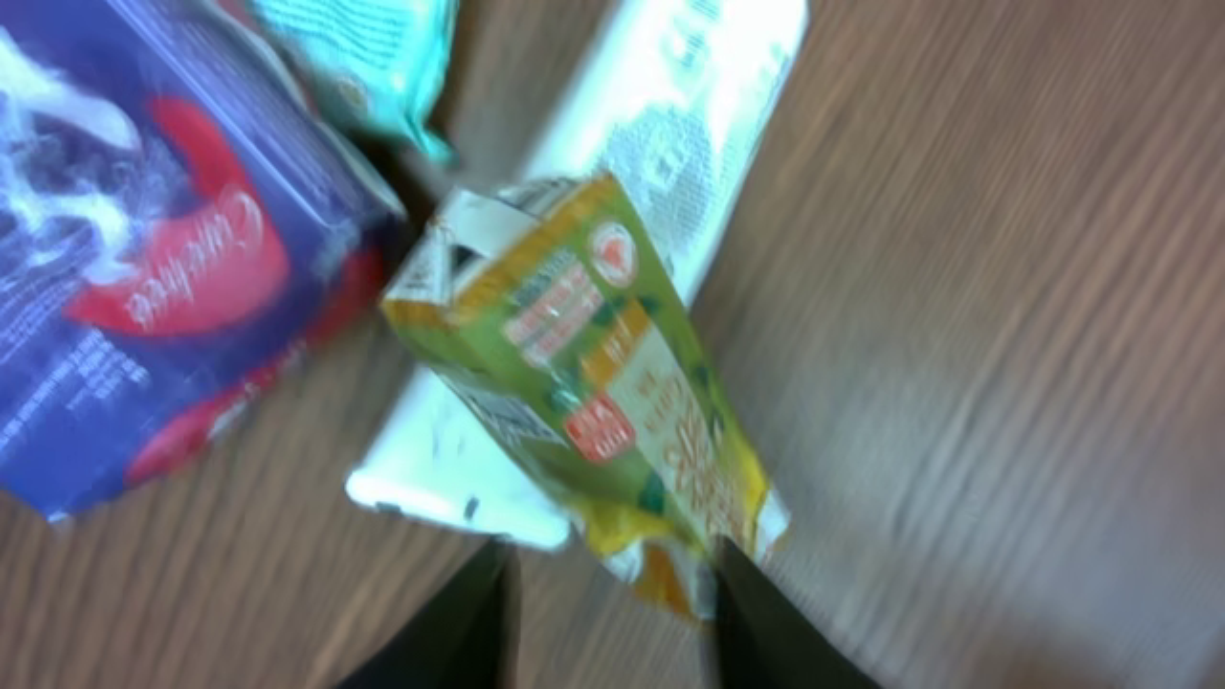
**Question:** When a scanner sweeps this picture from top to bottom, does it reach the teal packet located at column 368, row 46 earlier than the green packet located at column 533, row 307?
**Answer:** Yes

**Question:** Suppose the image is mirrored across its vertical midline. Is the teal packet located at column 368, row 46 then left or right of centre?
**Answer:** Right

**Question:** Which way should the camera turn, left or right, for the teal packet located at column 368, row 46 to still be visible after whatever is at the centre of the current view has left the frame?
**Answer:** Left

